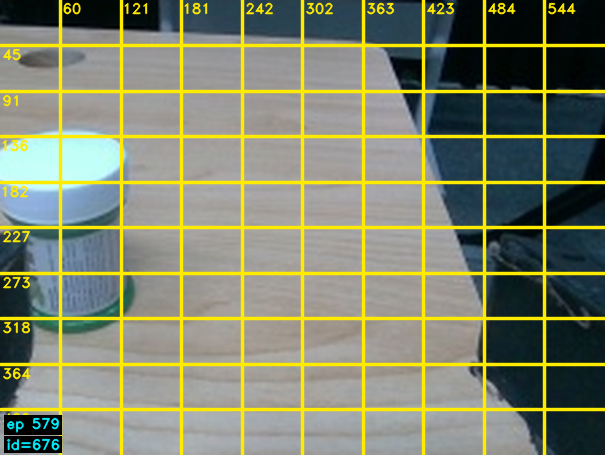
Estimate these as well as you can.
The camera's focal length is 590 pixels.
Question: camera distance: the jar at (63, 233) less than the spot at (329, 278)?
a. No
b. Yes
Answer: b

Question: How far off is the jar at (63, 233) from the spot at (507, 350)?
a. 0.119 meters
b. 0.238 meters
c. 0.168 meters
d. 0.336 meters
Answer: a

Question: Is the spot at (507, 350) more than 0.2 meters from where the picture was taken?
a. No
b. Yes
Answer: a

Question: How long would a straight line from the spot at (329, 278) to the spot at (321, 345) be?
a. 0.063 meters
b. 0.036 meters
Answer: b

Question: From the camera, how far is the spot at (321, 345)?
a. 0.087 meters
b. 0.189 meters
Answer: b

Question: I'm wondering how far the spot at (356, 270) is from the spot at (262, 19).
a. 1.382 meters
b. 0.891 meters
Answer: a

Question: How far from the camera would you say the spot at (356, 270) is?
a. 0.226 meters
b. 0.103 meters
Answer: a

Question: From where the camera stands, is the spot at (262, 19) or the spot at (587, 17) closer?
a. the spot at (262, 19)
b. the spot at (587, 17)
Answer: a

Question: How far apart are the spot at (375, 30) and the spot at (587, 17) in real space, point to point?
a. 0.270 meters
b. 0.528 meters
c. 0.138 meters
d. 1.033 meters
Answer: d

